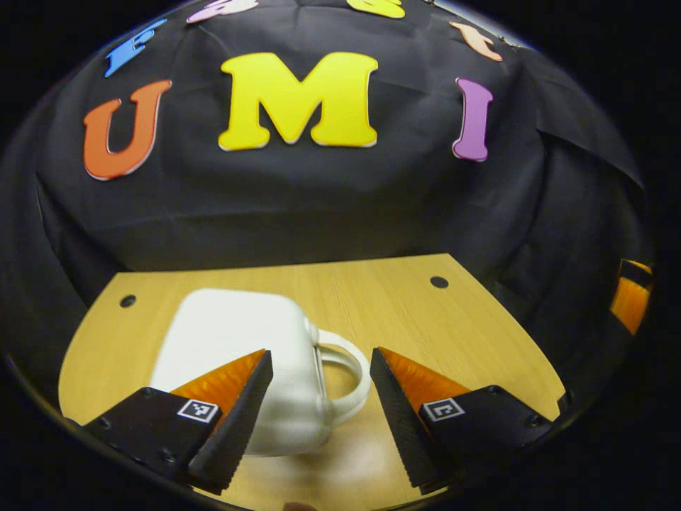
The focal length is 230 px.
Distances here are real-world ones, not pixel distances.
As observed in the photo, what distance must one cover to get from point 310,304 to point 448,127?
1.915 ft

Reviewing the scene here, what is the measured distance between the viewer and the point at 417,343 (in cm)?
37.6

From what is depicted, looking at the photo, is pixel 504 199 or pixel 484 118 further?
pixel 504 199

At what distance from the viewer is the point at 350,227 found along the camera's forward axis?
532 millimetres

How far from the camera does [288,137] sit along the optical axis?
1.279 feet

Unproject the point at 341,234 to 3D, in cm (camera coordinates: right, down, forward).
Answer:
(0.3, -5.7, 53.9)

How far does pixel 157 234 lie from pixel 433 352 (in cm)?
69.3

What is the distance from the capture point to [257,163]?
407 mm

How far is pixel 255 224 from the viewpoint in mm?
480

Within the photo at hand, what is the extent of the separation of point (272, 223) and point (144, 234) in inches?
14.27

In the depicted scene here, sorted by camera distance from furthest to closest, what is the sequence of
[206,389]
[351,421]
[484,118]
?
[484,118] → [351,421] → [206,389]

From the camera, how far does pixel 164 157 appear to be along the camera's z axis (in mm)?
340

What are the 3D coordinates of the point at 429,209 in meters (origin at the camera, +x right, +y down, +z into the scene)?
(0.234, -0.135, 0.545)

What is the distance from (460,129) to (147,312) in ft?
2.98

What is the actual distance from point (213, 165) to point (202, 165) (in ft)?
0.09

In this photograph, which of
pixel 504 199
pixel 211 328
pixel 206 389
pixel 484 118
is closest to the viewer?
pixel 206 389

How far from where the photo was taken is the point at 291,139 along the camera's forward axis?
394 millimetres

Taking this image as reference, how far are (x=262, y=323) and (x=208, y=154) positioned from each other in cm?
40.6

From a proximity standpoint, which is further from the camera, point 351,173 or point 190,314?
point 351,173

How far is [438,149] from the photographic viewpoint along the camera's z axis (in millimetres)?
457

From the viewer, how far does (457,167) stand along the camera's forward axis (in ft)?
1.61

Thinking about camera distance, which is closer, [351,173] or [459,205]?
[351,173]

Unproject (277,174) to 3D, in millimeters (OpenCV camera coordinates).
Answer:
(-129, -194, 429)
